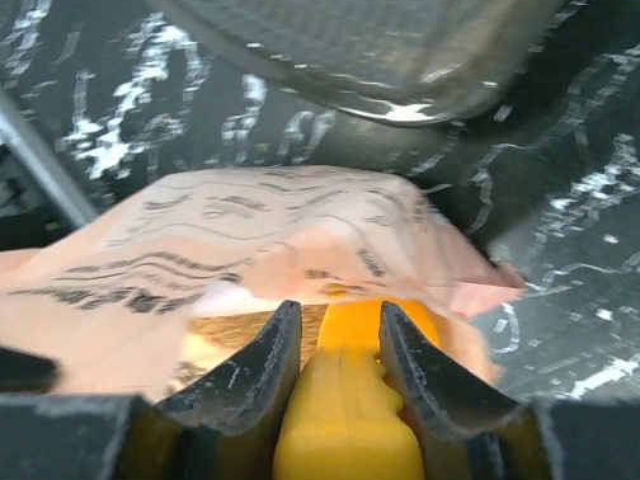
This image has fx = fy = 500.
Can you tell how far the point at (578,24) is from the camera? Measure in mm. 282
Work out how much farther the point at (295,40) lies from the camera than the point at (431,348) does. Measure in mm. 166
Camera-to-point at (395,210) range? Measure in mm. 245
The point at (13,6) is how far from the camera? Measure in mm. 465
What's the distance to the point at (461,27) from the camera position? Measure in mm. 224
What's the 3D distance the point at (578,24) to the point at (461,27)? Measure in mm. 108
